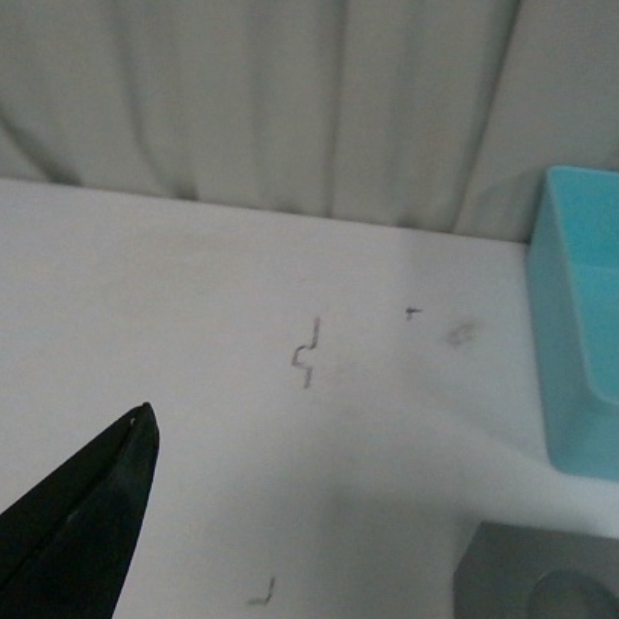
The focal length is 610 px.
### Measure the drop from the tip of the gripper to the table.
29.4 cm.

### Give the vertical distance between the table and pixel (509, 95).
16.0 cm.

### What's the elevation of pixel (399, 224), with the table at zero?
0.0 cm.

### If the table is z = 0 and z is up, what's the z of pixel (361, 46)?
18.5 cm.

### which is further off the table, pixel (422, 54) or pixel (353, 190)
Pixel (422, 54).

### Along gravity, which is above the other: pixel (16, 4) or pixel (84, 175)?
Pixel (16, 4).

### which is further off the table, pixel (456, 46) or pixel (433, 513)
Pixel (456, 46).

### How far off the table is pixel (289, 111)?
12.0 cm.

